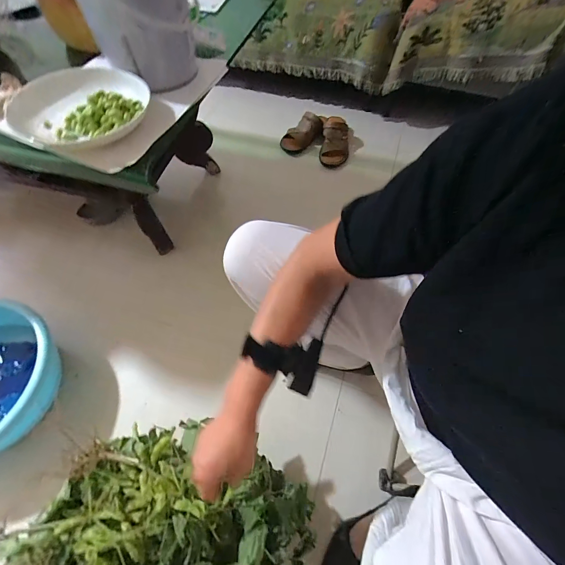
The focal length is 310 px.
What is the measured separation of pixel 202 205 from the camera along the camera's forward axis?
121.4cm

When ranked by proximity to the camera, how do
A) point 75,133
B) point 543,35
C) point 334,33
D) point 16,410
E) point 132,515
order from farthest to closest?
point 334,33 → point 543,35 → point 16,410 → point 132,515 → point 75,133

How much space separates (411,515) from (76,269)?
3.270 ft

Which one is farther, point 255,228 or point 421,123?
point 421,123

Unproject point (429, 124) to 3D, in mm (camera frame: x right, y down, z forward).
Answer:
(642, -689, 1334)

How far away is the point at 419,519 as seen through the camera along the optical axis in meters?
0.34

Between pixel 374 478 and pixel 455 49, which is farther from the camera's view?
pixel 455 49

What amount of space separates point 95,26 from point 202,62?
6.36 inches

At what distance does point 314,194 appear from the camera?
4.272 feet

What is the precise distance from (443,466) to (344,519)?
0.36 m

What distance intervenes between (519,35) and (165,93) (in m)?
1.20

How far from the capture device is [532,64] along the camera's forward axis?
992 mm

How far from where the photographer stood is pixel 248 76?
4.654 feet

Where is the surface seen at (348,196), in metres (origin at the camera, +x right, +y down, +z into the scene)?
(0.280, -0.364, 1.291)

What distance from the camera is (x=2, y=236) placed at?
1.17 m

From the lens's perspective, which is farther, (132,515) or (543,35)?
(543,35)

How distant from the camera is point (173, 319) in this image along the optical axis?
0.92 metres

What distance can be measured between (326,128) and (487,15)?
606 millimetres

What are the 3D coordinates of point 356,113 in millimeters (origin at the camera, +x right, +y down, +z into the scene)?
(330, -753, 1364)

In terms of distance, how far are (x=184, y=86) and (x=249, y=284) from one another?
352 millimetres

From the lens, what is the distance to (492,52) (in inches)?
40.47

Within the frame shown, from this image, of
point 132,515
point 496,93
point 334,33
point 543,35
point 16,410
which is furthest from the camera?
point 334,33

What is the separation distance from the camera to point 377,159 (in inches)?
49.01
